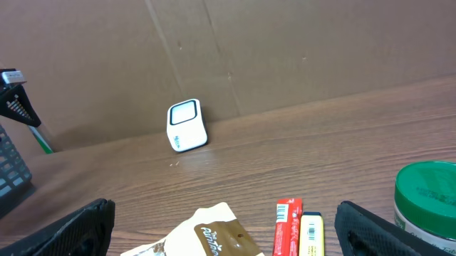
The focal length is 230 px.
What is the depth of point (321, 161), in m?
0.38
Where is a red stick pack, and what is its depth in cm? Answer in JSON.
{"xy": [286, 227], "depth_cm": 27.7}
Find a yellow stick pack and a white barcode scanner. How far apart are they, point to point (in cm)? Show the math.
Yellow stick pack: at (311, 235), depth: about 25.5 cm
White barcode scanner: at (187, 126), depth: about 53.8 cm
Offset in the image plane: about 22.3 cm
Depth offset = 53.8 - 25.5 = 28.3 cm
Straight-line distance = sqrt(offset in the image plane^2 + depth offset^2) = sqrt(22.3^2 + 28.3^2) = 36.0 cm
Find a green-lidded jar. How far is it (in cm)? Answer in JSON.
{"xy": [427, 199], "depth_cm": 17.5}
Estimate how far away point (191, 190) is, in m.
0.42
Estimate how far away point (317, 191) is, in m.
0.33
